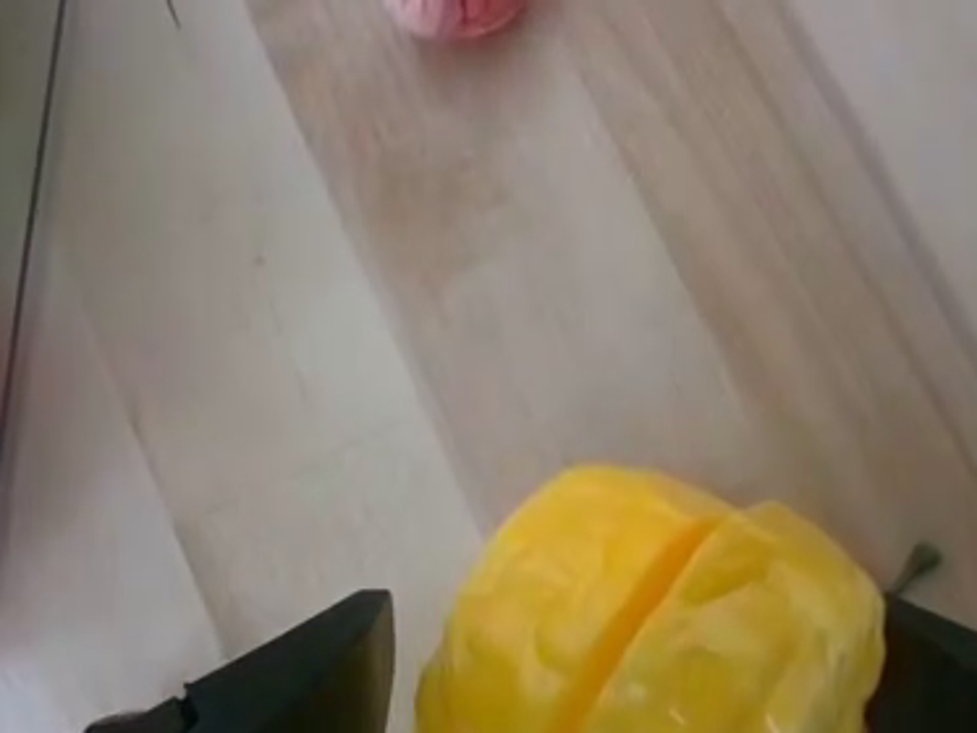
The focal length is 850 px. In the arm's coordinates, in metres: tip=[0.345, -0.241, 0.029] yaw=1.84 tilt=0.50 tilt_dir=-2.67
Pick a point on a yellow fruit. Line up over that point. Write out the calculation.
Yellow fruit: at (645, 695)
Going straight down, the gripper lands at: (624, 627)
Error right in the picture: about 0.003 m
Error up in the picture: about -0.006 m
Picture right, in the arm's axes = (cos(yaw), sin(yaw)) = (cos(1.84), sin(1.84)) = (-0.266, 0.964)
Picture up, in the arm's axes = (-sin(yaw), cos(yaw)) = (-0.964, -0.266)
Move = error right * picture right + error up * picture up = 0.003 * (-0.266, 0.964) + (-0.006) * (-0.964, -0.266) = (0.005, 0.004) m
Target = tip + move = (0.345, -0.241) + (0.005, 0.004) = (0.350, -0.237) m
Distance to move = sqrt(0.005^2 + 0.004^2) = 0.006 m
Lined up before the move (within 0.02 m)? 0.006 < 0.02, so yes
